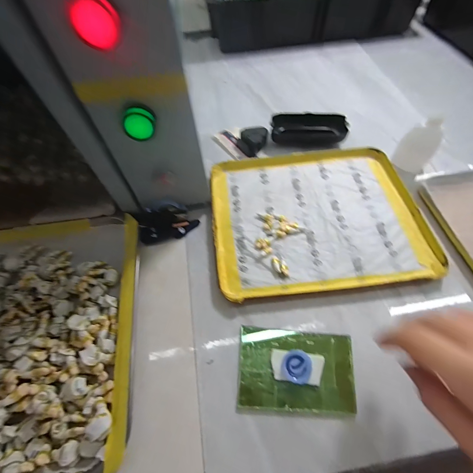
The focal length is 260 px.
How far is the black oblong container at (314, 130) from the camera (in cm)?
39.9
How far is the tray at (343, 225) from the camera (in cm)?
32.4
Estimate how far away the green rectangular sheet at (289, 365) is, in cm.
23.9
